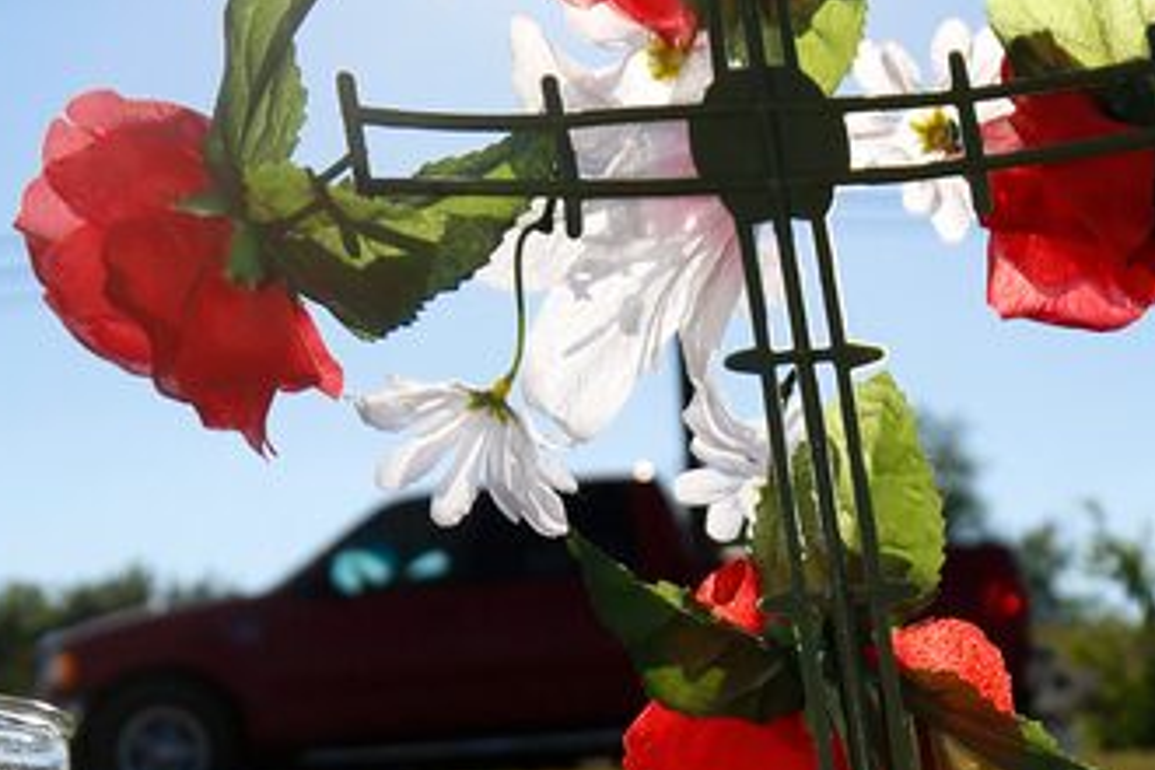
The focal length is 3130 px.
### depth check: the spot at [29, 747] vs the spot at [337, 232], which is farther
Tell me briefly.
The spot at [29, 747] is the farther one.

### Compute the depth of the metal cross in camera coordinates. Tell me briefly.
Maybe 26.3 in.

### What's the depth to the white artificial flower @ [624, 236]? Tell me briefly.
It's about 26.5 in away.

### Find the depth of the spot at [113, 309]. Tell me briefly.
I'd say 26.5 in.

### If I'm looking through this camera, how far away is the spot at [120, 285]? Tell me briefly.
Around 26.3 in.

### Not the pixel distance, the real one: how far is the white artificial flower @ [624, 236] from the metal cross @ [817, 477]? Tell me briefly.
Looks like 2.6 in.

